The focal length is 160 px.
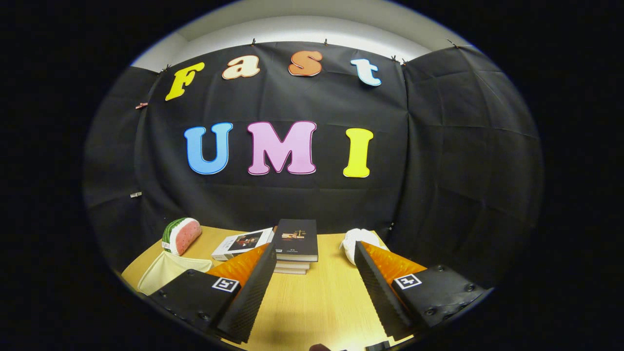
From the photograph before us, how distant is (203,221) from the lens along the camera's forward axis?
761mm

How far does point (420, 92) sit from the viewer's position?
2.266 feet

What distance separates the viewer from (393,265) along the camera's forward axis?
0.090 m

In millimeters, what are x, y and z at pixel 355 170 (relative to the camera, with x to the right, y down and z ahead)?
(218, -72, 859)

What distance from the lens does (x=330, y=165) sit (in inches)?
32.60

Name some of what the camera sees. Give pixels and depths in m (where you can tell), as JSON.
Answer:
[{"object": "wooden table", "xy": [317, 298], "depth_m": 0.356}, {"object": "watermelon-slice cushion", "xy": [181, 235]}, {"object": "cream fabric bin", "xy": [165, 275]}, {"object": "white shoe", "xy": [351, 249]}]

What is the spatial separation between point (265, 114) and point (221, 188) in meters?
0.504

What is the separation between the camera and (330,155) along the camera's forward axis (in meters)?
0.817

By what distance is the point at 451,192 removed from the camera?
591 millimetres

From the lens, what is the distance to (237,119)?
0.696 meters

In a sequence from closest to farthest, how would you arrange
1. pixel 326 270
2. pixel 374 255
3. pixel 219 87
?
pixel 374 255
pixel 326 270
pixel 219 87

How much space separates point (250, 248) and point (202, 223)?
0.560 meters

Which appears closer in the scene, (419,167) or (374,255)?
(374,255)

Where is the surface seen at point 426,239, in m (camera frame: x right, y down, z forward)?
(0.648, 0.388, 0.712)

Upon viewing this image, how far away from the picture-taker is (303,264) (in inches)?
18.24

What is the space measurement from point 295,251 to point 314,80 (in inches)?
36.17

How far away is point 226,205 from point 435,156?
1200mm

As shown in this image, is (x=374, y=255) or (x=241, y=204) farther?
(x=241, y=204)
